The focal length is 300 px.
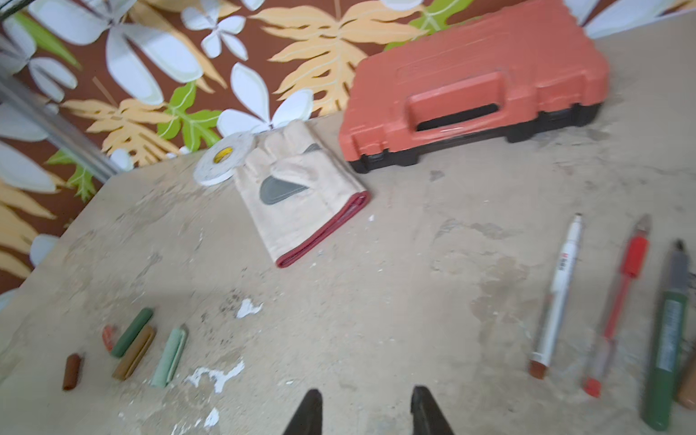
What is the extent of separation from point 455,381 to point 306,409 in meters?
0.169

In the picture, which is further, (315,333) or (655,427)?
(315,333)

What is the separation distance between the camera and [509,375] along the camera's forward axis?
0.199 m

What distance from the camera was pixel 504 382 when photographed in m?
0.198

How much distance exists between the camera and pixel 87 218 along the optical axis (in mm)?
656

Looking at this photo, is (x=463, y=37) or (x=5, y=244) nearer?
(x=463, y=37)

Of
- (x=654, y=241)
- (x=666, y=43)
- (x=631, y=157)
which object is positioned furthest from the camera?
(x=666, y=43)

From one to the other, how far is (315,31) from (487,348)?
45.5 centimetres

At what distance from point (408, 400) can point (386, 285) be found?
0.093 metres

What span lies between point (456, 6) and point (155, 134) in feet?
2.075

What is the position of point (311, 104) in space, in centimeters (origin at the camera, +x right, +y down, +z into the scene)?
(-6.4, -18.8, 56.1)

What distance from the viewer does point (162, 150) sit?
0.719 meters

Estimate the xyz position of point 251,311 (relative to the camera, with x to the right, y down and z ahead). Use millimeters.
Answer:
(-102, 94, 326)

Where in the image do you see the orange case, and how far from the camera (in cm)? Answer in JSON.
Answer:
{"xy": [475, 80], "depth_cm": 31.9}

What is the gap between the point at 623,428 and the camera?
0.529 ft

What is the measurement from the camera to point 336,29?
1.515 ft

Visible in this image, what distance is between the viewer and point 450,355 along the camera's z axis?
0.222m

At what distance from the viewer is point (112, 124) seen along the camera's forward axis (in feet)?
2.254
